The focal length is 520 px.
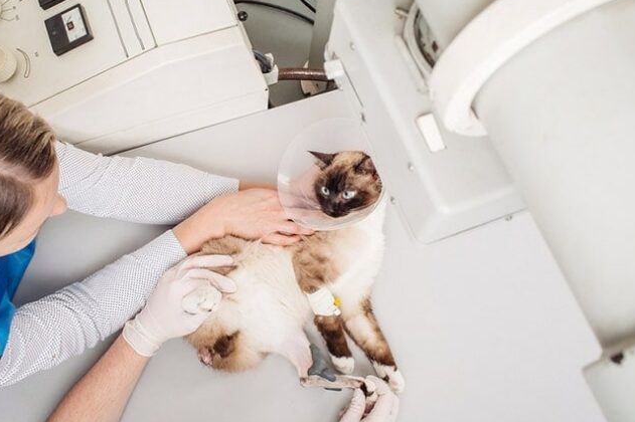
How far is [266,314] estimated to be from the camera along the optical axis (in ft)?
3.45

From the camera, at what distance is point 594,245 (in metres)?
0.32

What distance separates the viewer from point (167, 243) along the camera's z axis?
38.4 inches

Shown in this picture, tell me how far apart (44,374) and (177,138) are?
51 centimetres

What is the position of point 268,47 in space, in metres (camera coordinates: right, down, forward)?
(-0.17, -0.58, 1.83)

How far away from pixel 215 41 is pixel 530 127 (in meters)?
0.70

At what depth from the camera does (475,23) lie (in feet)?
1.14

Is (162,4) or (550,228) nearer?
(550,228)

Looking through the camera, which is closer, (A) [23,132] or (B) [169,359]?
(A) [23,132]

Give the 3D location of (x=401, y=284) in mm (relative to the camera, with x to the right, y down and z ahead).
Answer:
(159, 141, 1019)

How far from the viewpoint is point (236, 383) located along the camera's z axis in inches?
37.2

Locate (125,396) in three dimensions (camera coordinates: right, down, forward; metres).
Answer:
(-0.33, 0.32, 0.89)

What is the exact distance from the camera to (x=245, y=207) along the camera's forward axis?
1007 mm

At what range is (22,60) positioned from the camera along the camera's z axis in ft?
3.04

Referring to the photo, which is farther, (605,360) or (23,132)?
(23,132)

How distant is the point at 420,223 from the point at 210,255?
1.87 ft

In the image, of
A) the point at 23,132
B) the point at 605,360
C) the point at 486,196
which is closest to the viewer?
the point at 605,360

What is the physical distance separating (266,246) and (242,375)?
0.82 ft

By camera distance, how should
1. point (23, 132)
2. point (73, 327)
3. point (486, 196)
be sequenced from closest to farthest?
point (486, 196)
point (23, 132)
point (73, 327)

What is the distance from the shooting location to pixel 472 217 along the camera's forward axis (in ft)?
1.60

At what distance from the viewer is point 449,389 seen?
0.96m

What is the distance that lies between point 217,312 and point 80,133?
0.43 meters

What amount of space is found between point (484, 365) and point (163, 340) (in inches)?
22.6
